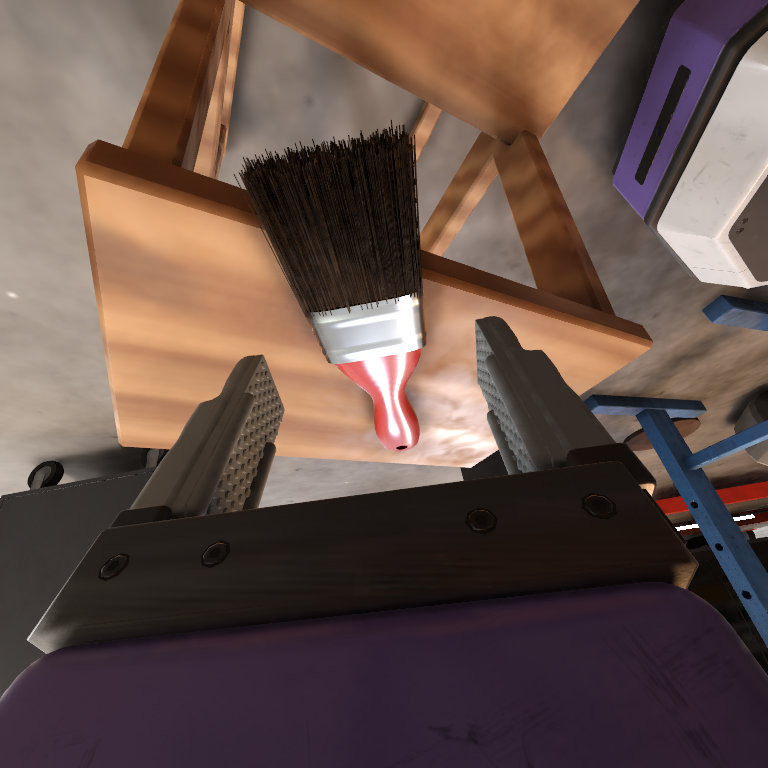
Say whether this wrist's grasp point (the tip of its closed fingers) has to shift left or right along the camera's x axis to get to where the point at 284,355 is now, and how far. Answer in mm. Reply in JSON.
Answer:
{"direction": "left", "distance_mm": 48}

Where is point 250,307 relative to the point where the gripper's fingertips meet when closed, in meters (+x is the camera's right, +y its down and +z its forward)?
(-0.056, -0.028, 0.018)

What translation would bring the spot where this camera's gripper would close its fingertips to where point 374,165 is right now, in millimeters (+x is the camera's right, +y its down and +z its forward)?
(1, -59, -38)

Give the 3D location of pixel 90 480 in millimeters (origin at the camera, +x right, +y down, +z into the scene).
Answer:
(-868, 285, 1131)

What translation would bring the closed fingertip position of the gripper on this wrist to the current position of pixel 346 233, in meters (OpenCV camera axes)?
(-0.009, -0.045, -0.023)

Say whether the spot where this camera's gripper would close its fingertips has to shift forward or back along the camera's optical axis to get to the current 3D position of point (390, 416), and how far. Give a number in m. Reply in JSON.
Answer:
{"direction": "forward", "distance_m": 0.089}

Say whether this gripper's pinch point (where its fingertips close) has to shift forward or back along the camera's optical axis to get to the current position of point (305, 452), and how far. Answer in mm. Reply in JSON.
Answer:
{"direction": "forward", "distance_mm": 149}

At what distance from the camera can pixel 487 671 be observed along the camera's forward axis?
43mm

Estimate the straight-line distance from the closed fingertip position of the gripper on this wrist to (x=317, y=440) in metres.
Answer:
0.151

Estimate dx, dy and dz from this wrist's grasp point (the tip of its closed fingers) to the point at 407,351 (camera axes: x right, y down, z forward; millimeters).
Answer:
(16, -9, 33)

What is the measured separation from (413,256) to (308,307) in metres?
0.048

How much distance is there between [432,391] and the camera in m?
0.252

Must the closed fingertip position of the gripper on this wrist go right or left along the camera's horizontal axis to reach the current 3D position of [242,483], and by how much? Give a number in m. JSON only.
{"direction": "left", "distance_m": 0.038}

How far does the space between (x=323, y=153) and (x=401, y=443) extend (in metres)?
0.201

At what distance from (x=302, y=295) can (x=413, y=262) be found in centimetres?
4.4

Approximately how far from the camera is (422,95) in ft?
1.048

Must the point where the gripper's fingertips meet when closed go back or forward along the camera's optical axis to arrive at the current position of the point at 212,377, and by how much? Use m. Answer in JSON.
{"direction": "forward", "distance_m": 0.056}

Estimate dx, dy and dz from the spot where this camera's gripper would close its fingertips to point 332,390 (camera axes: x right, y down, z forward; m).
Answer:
(-0.027, 0.011, 0.082)

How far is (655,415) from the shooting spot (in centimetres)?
141.4

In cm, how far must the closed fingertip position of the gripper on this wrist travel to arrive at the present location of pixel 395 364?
4.4
